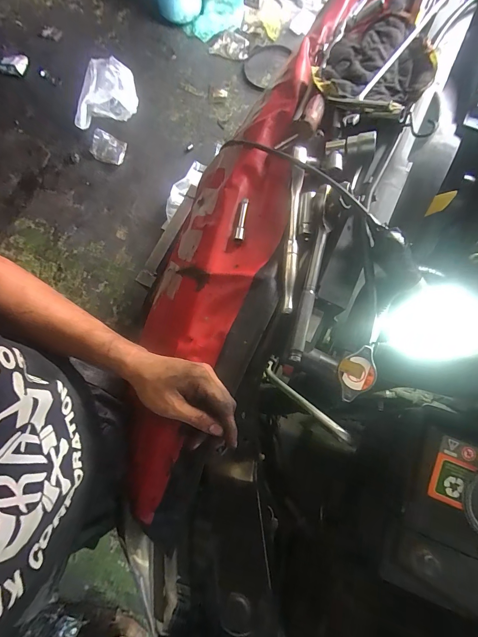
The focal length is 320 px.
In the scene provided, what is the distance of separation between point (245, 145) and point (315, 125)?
113 mm

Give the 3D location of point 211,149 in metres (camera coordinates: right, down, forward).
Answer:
(-0.130, -0.819, 1.615)

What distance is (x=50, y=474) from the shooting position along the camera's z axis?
30.8cm

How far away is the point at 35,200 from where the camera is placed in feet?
5.260

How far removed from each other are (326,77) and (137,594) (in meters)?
1.705

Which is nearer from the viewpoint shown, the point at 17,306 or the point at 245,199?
the point at 17,306

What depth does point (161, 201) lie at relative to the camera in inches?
61.65

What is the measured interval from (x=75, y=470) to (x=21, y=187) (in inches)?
67.38

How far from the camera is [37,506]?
27.3 centimetres

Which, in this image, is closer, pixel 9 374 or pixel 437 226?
pixel 9 374

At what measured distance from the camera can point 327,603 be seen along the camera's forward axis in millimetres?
425

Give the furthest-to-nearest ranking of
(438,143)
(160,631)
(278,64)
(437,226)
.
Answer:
(278,64)
(437,226)
(438,143)
(160,631)

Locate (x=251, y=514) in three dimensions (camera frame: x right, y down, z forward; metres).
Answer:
(0.017, 0.253, 0.407)

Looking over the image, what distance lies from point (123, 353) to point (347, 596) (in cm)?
45.0

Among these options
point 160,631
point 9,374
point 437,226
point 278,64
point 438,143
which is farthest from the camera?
point 278,64

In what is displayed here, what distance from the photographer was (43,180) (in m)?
1.608

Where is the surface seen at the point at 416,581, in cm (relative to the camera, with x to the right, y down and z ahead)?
(18.3, 27.1, 31.8)

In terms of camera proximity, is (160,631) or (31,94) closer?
(160,631)

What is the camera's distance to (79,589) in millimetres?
1237

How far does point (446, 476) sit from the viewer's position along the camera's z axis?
12.88 inches

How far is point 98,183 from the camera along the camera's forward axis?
5.321ft

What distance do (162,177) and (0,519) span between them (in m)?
1.613
